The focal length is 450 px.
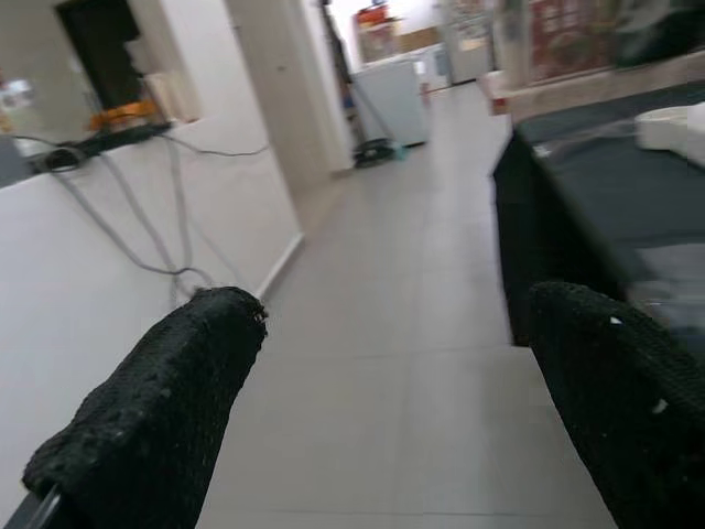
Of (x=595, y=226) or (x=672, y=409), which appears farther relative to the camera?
(x=595, y=226)

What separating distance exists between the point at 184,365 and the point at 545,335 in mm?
71

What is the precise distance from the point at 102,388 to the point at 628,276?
1.168ft

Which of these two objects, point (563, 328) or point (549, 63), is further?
point (549, 63)

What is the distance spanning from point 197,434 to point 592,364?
0.222 ft

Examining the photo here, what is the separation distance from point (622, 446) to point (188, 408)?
0.068 meters

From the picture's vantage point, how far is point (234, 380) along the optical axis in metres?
0.089

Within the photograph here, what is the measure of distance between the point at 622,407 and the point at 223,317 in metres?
0.070

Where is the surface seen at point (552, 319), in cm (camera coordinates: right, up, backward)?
(3.9, -1.2, -9.1)

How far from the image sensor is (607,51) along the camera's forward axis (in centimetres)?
107.6

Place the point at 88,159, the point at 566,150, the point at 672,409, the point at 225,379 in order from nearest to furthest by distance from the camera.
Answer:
the point at 672,409
the point at 225,379
the point at 566,150
the point at 88,159

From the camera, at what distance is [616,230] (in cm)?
39.2

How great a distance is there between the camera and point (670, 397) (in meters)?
0.061

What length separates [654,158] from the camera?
521mm

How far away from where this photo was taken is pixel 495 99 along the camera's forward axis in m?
1.164

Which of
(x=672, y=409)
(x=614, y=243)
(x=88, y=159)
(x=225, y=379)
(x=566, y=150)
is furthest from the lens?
(x=88, y=159)

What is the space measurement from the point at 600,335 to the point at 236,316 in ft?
0.220

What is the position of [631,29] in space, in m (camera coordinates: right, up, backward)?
(0.623, 0.537, -1.032)

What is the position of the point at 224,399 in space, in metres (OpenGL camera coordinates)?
(-0.026, -0.026, -0.084)

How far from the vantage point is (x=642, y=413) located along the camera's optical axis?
0.216 feet

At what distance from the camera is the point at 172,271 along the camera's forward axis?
1339 millimetres

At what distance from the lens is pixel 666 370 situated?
65 mm

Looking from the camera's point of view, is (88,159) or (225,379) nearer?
(225,379)
